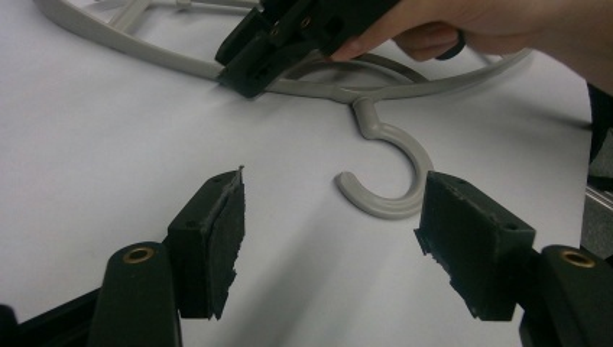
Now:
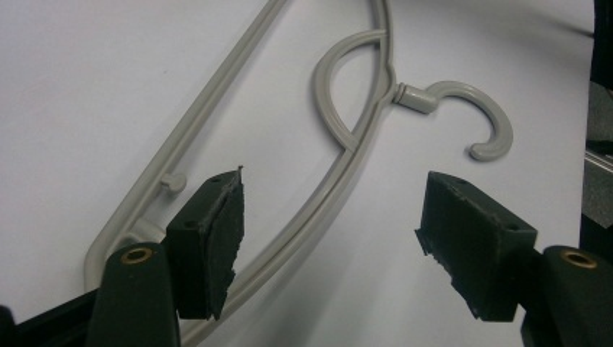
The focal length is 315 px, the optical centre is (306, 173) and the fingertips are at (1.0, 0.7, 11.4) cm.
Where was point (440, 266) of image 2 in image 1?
[439, 266]
